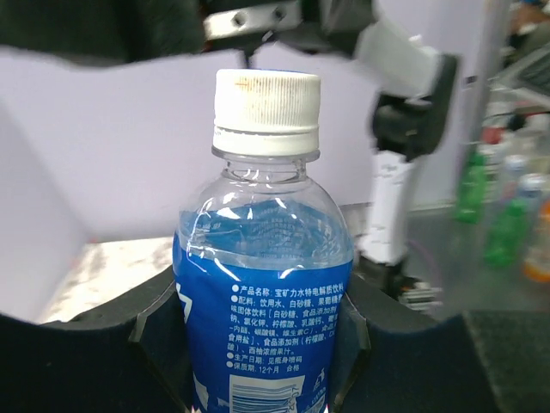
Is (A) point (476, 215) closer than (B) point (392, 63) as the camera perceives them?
No

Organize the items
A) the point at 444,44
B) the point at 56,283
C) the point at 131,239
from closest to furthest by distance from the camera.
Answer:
the point at 444,44 < the point at 56,283 < the point at 131,239

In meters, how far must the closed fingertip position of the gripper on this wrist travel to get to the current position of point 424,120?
0.364

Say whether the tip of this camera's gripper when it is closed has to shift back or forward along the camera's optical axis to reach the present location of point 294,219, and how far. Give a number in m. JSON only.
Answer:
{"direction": "back", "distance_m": 0.055}

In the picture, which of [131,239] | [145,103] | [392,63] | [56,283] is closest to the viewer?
[392,63]

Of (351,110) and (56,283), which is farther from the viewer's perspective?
(56,283)

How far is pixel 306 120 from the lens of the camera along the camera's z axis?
9.3cm

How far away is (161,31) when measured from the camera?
16.2 cm

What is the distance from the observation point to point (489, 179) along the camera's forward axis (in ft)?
2.523

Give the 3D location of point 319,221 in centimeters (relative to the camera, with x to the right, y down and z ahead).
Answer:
(1.2, 0.3, 9.8)

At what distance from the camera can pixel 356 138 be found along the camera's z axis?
2.644 ft

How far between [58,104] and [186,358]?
0.860 m

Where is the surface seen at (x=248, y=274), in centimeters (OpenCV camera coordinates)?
(-0.7, 1.6, 8.6)

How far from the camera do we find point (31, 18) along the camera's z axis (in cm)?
10.4

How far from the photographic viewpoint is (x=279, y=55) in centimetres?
69.0

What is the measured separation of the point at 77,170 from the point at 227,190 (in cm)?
93.0

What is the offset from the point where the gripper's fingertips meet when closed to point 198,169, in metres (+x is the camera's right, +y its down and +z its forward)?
(-0.195, -0.125, 0.713)

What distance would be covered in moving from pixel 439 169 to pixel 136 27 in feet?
2.681

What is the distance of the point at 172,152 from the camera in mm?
834

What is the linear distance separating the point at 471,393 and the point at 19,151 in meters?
0.994

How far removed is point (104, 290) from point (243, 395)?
86.4 cm

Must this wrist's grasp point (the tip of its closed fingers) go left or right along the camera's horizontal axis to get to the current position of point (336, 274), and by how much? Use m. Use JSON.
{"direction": "right", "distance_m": 0.023}

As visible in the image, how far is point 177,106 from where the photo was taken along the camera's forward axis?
2.490 feet

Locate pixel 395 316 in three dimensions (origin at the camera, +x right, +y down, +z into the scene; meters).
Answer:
(0.026, 0.023, 0.073)

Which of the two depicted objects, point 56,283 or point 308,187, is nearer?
point 308,187

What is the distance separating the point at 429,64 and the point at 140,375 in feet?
1.453

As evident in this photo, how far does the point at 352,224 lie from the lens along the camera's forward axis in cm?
87.3
